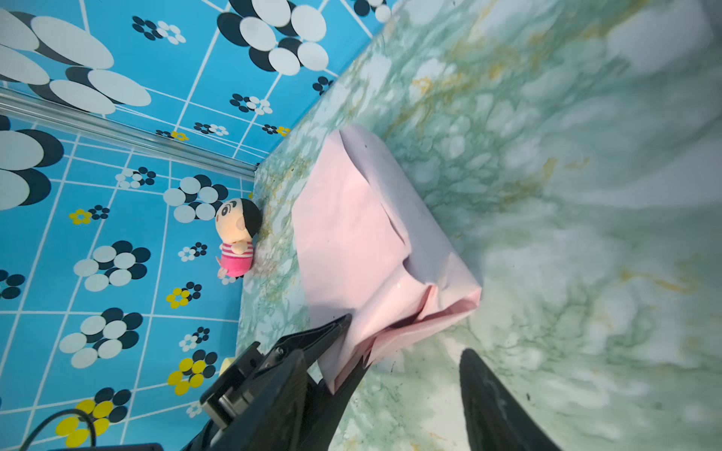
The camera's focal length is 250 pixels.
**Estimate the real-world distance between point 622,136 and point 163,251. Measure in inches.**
33.5

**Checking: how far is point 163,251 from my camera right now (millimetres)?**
637

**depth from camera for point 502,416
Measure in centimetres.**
6.5

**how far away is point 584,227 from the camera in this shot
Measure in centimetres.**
16.2

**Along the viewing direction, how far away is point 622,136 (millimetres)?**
156

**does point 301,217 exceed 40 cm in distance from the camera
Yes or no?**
No

